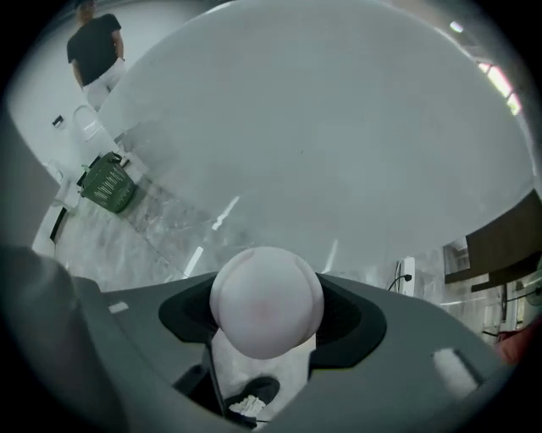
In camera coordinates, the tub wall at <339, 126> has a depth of 441 mm.
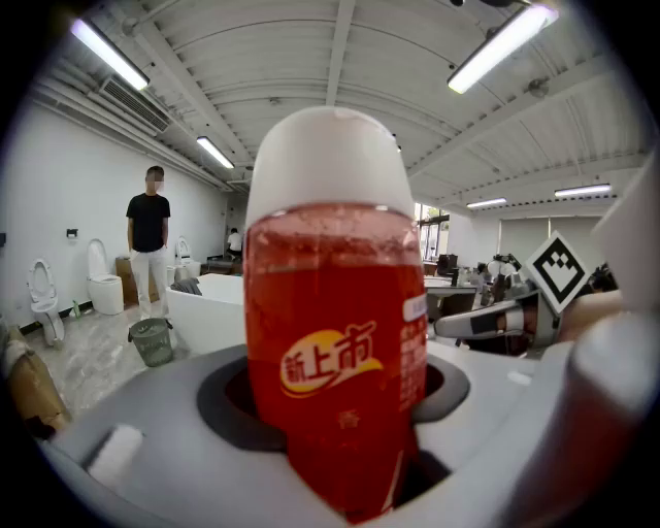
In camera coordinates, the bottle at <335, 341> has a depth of 42 mm.
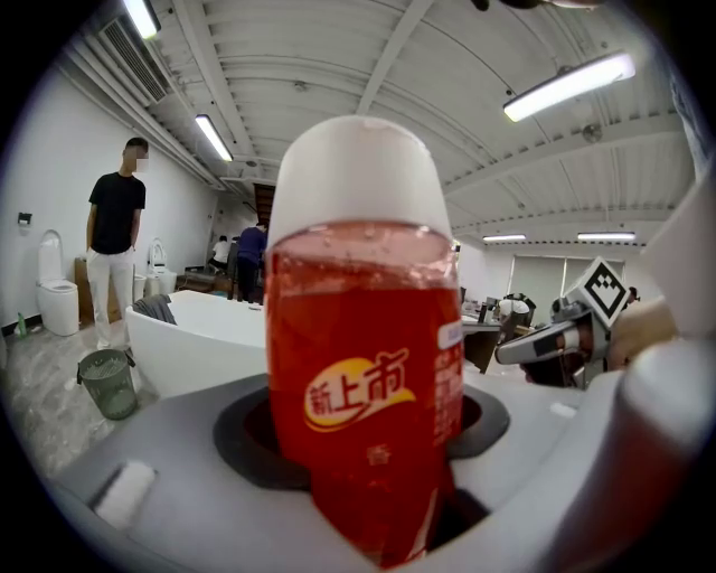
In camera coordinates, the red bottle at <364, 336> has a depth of 45 mm.
